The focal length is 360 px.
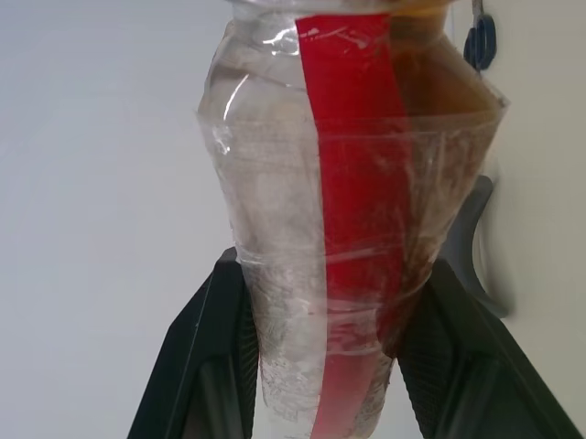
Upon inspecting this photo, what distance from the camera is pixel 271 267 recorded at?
2.50 inches

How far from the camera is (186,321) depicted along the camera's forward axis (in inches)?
2.53

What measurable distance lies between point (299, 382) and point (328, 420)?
0.053 feet

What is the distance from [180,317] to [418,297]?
0.146ft

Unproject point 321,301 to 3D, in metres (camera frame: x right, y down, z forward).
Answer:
(0.005, 0.014, 0.064)

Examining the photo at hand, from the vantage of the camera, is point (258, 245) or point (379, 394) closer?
point (258, 245)

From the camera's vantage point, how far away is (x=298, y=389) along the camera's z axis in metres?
0.082

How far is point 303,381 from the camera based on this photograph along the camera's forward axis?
0.079 metres

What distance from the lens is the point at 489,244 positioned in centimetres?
43.2

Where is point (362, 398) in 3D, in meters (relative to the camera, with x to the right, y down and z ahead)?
(0.016, 0.040, 0.082)

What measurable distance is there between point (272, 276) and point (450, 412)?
40mm

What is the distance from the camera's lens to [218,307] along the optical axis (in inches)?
2.58

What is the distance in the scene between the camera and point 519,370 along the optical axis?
0.201ft

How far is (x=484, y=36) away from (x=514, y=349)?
20.08 inches

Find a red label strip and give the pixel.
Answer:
[352, 202]

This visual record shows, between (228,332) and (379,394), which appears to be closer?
(228,332)

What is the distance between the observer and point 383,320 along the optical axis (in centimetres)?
6.7
